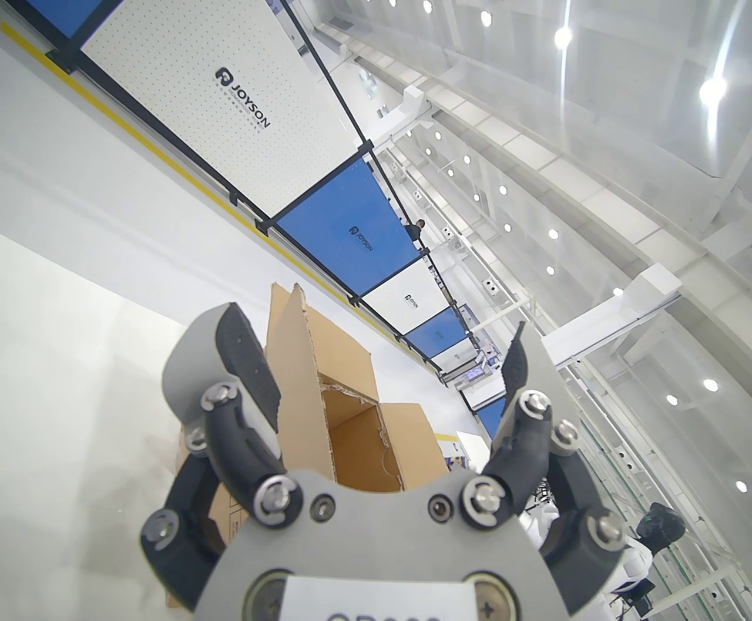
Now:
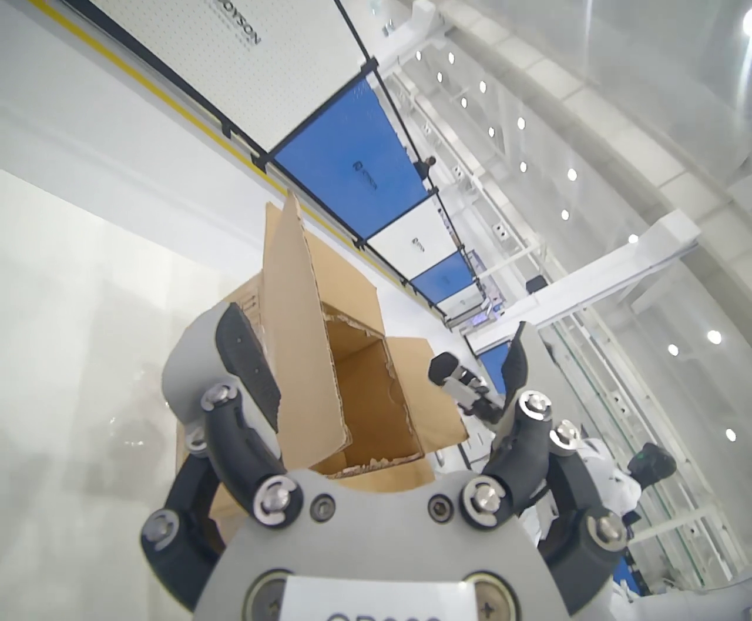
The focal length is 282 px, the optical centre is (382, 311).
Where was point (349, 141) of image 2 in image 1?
[346, 209]
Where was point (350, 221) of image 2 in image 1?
[345, 280]
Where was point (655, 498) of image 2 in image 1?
[673, 562]
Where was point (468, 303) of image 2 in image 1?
[462, 357]
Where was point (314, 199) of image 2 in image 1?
[312, 259]
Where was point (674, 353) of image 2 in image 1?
[673, 402]
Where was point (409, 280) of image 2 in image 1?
[403, 334]
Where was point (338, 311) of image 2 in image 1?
[333, 381]
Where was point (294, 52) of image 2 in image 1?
[299, 135]
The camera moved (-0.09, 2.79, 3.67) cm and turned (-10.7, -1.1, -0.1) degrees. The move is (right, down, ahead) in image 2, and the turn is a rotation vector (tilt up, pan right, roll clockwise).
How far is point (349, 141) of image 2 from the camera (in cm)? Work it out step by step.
Match in image 1: (346, 209)
Lens distortion: small
Corrected for the turn = (346, 209) rotated by (10.7, 1.1, 0.1) degrees = (349, 145)
Parallax in y = 145 - 141 = 4 px, too small to triangulate
Estimated depth ≈ 236.0 cm
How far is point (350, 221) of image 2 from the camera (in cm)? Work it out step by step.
Match in image 1: (345, 280)
Lens distortion: small
Corrected for the turn = (345, 280) rotated by (10.7, 1.1, 0.1) degrees = (349, 225)
Parallax in y = 225 - 221 = 4 px, too small to triangulate
Estimated depth ≈ 316.2 cm
